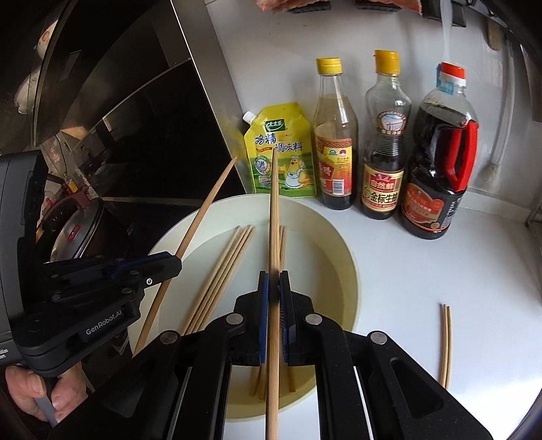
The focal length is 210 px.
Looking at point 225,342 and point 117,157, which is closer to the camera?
point 225,342

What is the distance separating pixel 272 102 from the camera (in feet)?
1.01

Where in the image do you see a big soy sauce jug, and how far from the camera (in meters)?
[437,152], 0.184 meters

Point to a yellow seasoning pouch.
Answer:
[281,152]

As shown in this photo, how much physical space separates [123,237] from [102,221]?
0.219ft

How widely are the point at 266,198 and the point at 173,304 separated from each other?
0.689 feet

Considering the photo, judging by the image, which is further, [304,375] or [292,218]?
[292,218]

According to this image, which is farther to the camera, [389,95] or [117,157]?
[117,157]

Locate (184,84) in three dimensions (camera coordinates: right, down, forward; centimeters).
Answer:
(-13.3, -22.0, 23.8)

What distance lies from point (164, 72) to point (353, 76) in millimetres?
288

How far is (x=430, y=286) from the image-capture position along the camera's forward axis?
222mm

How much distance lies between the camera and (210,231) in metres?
0.33

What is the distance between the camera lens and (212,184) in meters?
0.40

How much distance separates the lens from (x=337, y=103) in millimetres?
223

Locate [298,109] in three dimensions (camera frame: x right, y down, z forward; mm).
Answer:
(44, -199, 301)

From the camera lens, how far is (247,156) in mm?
382

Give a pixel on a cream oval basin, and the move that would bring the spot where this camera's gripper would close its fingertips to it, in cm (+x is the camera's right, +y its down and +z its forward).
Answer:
(349, 267), offset (8.0, 0.3, 7.8)

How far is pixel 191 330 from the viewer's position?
235mm

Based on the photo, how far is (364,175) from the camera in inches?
11.17

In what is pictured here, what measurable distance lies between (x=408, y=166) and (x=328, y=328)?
0.28 metres
